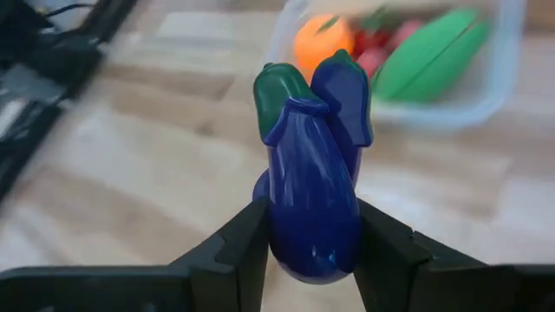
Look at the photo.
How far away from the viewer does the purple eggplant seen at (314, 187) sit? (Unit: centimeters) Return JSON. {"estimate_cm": 8.2}
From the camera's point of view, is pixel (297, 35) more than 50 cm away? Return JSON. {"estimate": false}
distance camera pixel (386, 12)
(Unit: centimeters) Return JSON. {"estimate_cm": 24.0}
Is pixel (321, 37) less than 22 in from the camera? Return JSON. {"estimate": true}
